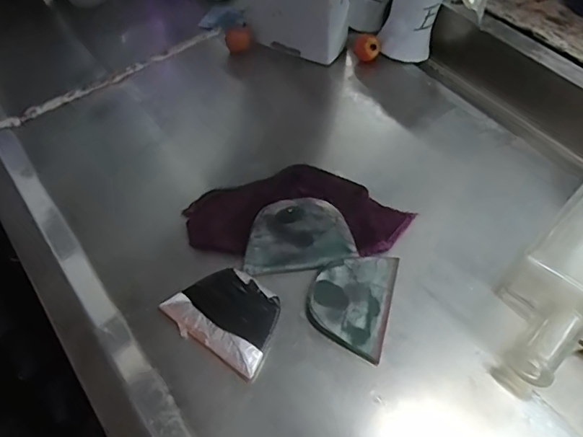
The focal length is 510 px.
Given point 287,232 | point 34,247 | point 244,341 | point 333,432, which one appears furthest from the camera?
point 34,247

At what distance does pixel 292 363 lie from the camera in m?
0.35

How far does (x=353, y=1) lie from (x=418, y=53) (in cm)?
9.8

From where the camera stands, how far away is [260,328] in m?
0.36

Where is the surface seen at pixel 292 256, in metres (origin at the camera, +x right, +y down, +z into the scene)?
(0.001, 0.029, 0.397)

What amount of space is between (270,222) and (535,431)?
22.7cm

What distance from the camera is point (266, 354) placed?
14.03 inches

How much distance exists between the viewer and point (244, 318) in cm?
36.9

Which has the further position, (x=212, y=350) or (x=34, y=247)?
(x=34, y=247)

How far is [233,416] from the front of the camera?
1.105 feet

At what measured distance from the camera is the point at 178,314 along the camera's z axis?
373mm

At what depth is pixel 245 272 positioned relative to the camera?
15.51 inches

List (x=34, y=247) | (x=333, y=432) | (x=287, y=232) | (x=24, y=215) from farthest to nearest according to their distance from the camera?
1. (x=34, y=247)
2. (x=24, y=215)
3. (x=287, y=232)
4. (x=333, y=432)

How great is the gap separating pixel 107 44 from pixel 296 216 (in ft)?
1.29

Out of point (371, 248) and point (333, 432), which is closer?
point (333, 432)

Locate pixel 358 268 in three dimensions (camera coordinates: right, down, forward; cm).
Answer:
(5.1, 3.8, 38.7)

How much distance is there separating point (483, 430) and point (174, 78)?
443 mm

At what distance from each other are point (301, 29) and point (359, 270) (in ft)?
0.92

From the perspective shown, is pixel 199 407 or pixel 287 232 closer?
pixel 199 407

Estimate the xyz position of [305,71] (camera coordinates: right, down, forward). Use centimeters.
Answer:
(1.5, -16.1, 55.7)

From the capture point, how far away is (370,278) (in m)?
0.38

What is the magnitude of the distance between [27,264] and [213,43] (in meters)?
0.33

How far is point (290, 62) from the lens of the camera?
560 mm
